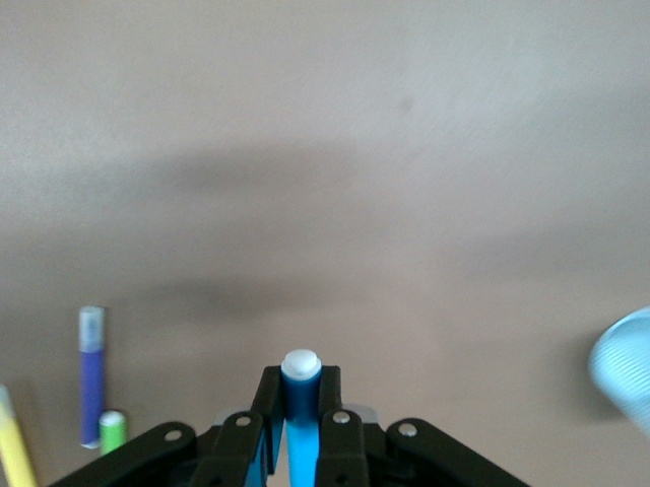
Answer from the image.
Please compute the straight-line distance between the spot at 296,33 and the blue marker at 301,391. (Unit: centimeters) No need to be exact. 23 centimeters
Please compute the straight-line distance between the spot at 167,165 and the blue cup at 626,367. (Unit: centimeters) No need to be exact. 40 centimeters
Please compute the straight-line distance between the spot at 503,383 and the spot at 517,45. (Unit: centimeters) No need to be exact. 26 centimeters
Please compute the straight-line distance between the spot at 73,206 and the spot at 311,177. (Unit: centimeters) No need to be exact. 18 centimeters
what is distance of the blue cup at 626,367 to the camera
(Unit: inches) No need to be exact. 13 inches
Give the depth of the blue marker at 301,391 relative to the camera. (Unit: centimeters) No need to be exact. 15 centimeters
